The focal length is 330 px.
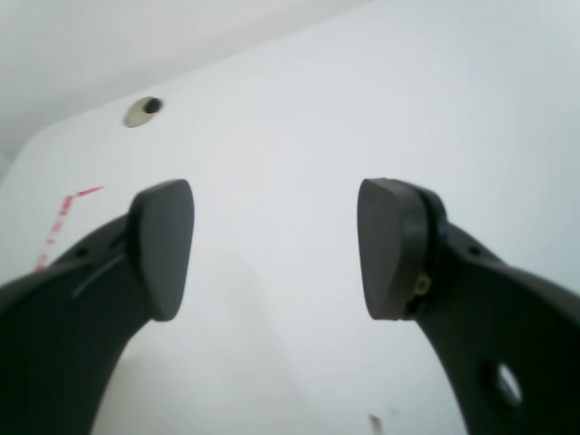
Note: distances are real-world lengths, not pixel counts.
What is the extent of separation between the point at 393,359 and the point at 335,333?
3.7 cm

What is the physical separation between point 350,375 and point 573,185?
189 mm

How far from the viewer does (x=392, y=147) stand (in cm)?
28.5

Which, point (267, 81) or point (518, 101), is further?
point (267, 81)

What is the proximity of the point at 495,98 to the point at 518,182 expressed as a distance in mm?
96

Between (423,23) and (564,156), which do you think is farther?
(423,23)

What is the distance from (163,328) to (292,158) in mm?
185

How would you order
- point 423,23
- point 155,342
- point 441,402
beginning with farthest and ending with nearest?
point 423,23 → point 155,342 → point 441,402

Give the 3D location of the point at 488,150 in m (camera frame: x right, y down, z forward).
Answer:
(0.151, -0.051, 0.253)

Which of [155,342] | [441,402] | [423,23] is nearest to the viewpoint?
[441,402]

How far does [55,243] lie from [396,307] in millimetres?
395

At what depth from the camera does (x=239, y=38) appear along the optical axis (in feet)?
1.646

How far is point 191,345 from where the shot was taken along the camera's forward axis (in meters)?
0.226

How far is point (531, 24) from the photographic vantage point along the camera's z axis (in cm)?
32.0

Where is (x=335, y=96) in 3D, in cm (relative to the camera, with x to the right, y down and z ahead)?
(4.9, -12.9, 35.4)

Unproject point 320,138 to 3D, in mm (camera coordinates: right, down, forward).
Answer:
(29, -76, 320)

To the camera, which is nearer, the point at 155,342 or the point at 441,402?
the point at 441,402

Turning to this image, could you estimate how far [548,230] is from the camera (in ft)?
0.665

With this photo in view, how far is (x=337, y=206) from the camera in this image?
0.264m

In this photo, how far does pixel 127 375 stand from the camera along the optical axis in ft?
0.737

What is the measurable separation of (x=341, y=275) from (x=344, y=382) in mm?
67

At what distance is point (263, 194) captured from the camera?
0.976 feet

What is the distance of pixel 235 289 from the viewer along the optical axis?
24.3 cm
